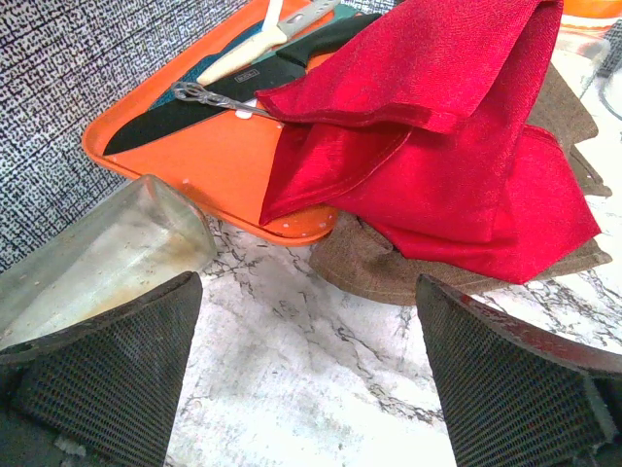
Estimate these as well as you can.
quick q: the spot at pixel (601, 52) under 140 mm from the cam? no
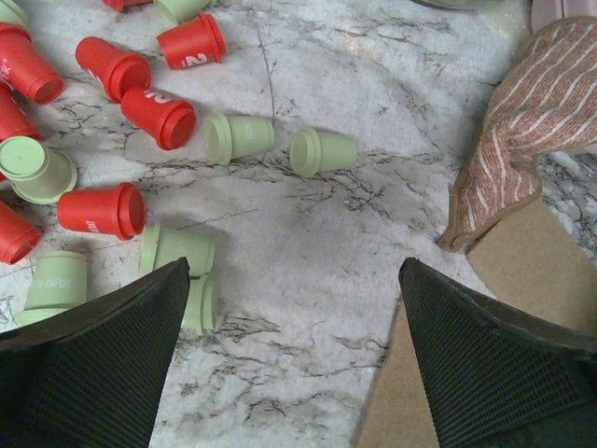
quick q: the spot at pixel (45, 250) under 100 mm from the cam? no
